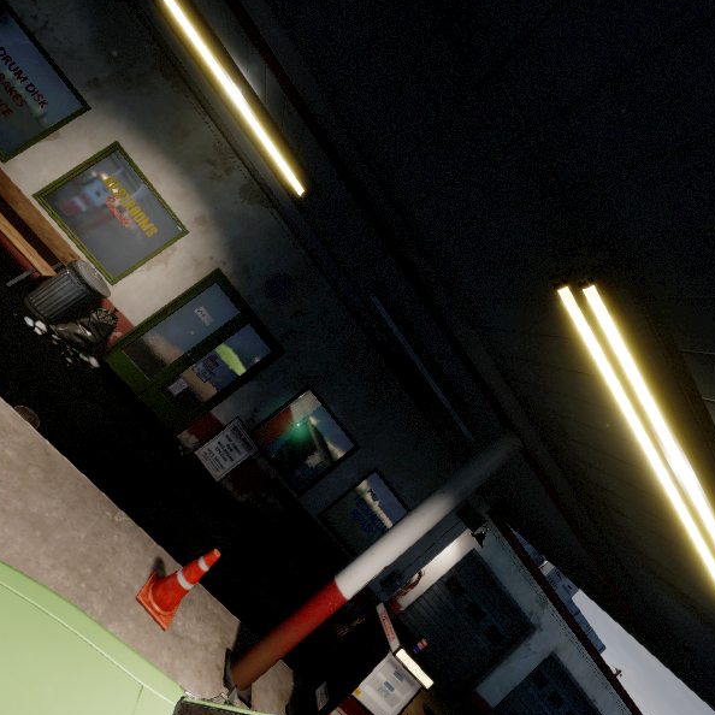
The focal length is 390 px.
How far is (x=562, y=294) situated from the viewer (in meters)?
2.11

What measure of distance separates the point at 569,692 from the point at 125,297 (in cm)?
1638

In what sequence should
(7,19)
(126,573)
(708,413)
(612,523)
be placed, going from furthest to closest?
(7,19) > (612,523) > (126,573) > (708,413)

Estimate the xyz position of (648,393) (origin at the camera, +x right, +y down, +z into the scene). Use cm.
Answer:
(159, 19, 211)

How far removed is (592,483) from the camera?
400cm

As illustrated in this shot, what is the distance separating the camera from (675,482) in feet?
8.38

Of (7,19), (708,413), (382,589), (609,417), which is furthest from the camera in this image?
(382,589)

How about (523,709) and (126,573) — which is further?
(523,709)

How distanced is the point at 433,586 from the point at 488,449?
25.5 feet

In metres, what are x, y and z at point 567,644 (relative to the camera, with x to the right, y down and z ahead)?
(6.17, 8.44, 11.46)

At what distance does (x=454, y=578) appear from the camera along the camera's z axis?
1036 centimetres

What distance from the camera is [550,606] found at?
11.1 metres

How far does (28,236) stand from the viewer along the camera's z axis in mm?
6128

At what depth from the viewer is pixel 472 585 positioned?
10.5 metres

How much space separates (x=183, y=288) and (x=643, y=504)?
7000mm

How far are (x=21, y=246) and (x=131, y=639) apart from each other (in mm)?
5663

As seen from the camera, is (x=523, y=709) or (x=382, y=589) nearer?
(x=382, y=589)

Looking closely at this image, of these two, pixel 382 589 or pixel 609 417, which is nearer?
pixel 609 417

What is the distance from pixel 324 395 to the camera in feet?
25.2

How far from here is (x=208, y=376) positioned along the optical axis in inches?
283

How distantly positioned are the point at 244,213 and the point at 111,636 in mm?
6285

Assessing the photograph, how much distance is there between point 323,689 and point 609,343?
15.2ft

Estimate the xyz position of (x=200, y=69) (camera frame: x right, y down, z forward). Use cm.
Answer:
(-255, -467, 617)
